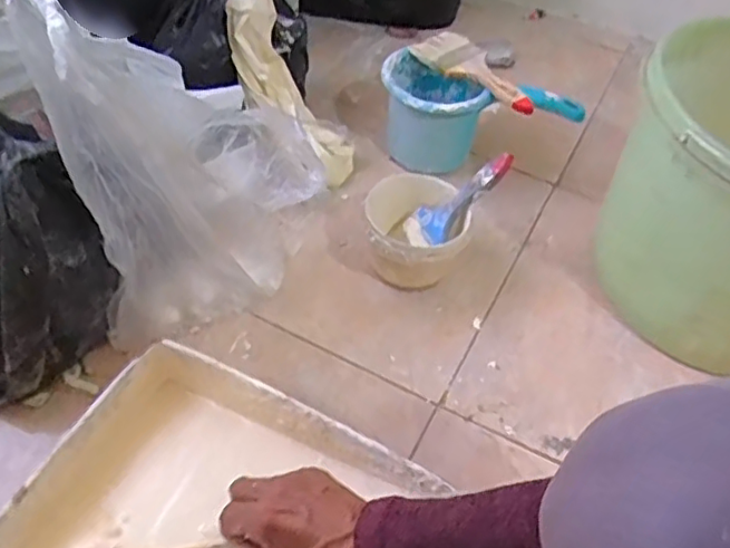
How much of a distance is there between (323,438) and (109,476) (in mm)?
183

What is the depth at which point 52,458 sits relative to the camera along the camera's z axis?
0.534m

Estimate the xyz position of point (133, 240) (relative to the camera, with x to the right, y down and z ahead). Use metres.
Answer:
(-0.204, -0.029, 0.596)

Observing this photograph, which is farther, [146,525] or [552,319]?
[552,319]

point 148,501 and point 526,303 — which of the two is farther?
point 526,303

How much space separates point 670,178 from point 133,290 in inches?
20.27

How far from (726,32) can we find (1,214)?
73.0cm

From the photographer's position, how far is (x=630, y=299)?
74.7 cm

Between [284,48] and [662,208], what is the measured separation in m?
0.523

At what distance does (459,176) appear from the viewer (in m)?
0.925

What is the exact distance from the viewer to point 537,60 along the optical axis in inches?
51.73

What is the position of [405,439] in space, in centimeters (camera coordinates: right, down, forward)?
(4.0, 16.3, 66.1)

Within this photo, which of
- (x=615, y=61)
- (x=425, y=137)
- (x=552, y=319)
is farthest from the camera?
(x=615, y=61)

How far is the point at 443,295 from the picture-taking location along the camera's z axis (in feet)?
2.561

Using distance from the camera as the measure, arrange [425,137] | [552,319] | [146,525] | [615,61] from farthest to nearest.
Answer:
[615,61] > [425,137] > [552,319] > [146,525]

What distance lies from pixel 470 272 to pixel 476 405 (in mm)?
181

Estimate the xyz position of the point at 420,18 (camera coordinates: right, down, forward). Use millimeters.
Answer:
(99, -453, 1210)

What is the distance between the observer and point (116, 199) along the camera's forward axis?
56.4 centimetres

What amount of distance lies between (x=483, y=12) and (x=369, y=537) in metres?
1.221

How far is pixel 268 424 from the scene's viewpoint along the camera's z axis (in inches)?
24.09

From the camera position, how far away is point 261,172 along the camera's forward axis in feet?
2.278

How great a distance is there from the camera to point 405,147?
2.980ft

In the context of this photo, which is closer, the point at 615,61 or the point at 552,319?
the point at 552,319
